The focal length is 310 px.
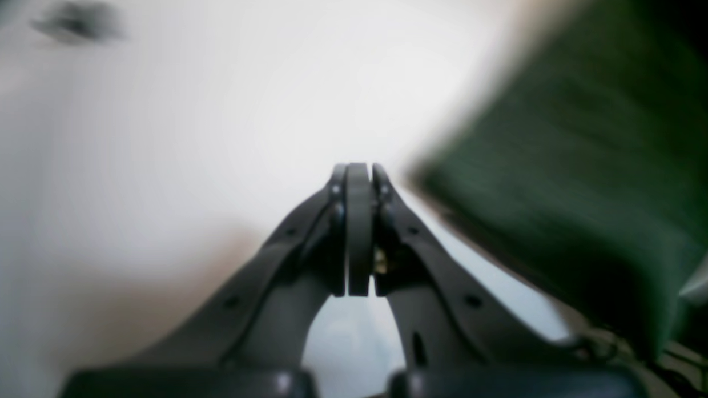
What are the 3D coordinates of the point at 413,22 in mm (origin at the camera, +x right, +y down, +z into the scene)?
(39, -115, 202)

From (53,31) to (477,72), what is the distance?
0.360m

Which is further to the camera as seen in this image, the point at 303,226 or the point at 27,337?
the point at 27,337

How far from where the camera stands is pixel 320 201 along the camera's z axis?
98mm

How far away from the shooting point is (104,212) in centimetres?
24.9

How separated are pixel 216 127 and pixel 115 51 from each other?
0.393 ft

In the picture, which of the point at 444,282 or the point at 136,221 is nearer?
the point at 444,282

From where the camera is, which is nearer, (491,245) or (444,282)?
(444,282)

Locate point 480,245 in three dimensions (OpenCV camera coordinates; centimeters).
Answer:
(7.8, 2.9, 19.1)

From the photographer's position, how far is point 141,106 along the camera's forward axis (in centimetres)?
24.6

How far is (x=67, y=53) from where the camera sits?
10.48 inches

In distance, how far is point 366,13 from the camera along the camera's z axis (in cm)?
20.9

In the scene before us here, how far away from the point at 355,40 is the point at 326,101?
0.046 metres

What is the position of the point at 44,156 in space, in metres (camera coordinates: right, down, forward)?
(-0.267, -0.036, 0.265)

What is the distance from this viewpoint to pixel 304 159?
0.215 meters

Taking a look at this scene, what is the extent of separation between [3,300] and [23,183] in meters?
0.105

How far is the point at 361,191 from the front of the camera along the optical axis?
10.2 centimetres

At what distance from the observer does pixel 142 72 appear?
248 millimetres

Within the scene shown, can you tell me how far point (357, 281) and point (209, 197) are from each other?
17.1 cm

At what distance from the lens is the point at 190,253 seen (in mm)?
229

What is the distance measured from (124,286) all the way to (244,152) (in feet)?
0.469
